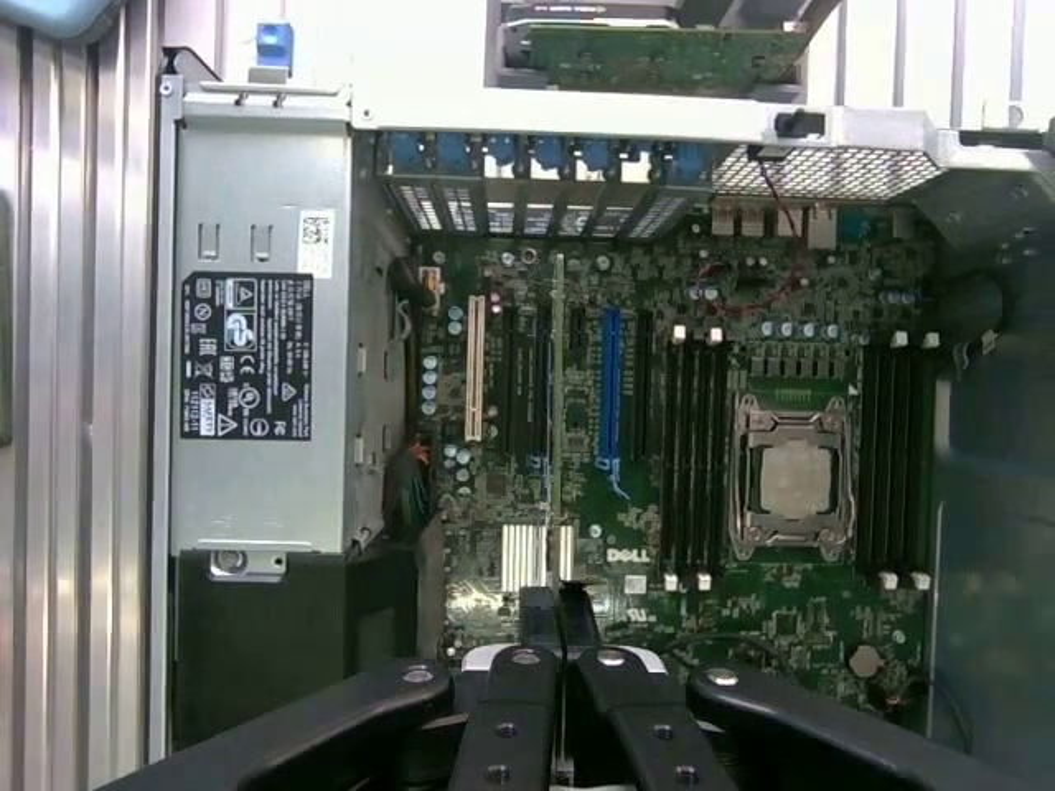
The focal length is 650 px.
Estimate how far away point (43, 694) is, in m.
0.41
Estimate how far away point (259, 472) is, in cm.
24.9
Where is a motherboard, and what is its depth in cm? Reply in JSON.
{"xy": [676, 424], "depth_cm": 40.0}
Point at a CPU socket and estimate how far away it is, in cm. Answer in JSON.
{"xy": [793, 498], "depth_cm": 39.7}
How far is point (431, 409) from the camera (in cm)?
38.9
